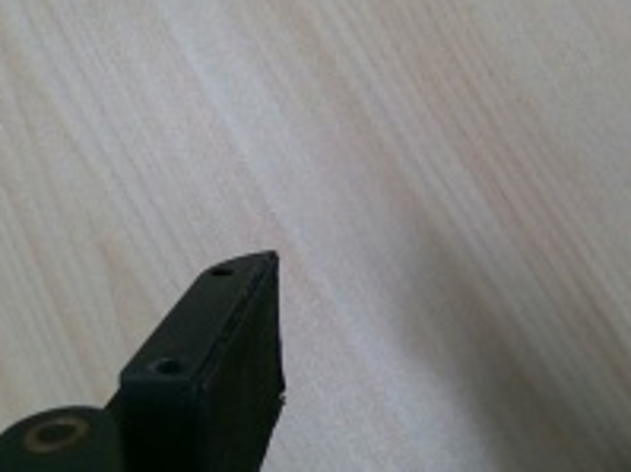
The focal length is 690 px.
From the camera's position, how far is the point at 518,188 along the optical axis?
0.431 ft

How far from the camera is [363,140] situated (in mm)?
143

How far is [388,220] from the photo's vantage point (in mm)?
140

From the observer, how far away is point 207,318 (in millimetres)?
82

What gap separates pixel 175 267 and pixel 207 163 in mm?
24

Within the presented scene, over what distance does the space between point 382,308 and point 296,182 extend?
3.2cm

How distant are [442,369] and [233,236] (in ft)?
0.174

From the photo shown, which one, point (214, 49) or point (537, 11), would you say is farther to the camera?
point (214, 49)

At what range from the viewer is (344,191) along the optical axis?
5.66 inches

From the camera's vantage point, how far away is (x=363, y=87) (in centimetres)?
14.4

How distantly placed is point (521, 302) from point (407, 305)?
0.89 inches

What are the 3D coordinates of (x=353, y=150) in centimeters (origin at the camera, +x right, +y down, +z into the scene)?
(0.8, -1.8, 14.4)

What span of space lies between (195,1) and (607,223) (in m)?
0.102

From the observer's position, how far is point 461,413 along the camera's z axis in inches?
5.21

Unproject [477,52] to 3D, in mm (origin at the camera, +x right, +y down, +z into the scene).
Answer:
(33, -37, 136)

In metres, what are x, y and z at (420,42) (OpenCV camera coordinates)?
(0.022, -0.040, 0.140)

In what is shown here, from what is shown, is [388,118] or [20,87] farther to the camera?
[20,87]

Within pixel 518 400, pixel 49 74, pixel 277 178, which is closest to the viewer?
pixel 518 400

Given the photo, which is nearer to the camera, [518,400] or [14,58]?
[518,400]

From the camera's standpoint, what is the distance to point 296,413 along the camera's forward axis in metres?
0.144

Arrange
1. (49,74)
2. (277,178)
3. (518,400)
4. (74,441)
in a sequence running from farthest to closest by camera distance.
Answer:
(49,74)
(277,178)
(518,400)
(74,441)

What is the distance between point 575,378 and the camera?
0.125 metres

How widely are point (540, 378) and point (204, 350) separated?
0.254ft
